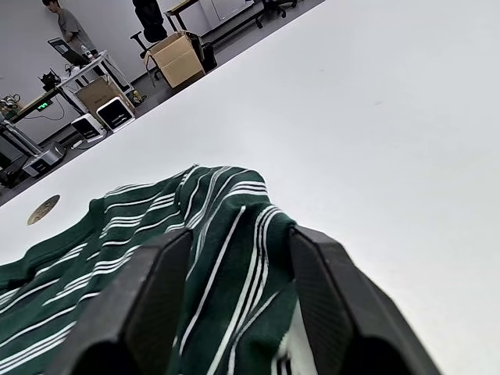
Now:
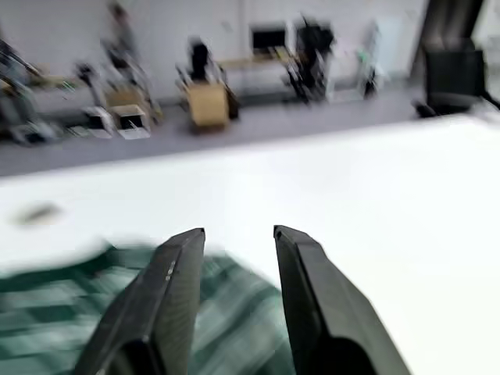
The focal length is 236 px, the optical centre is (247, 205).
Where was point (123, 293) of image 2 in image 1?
on the gripper
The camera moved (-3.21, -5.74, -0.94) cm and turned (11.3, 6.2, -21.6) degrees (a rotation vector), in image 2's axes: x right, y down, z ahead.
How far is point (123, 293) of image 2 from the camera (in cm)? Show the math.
Same point in image 1: it moves with the camera, so can't triangulate
Estimated depth ≈ 6.1 cm
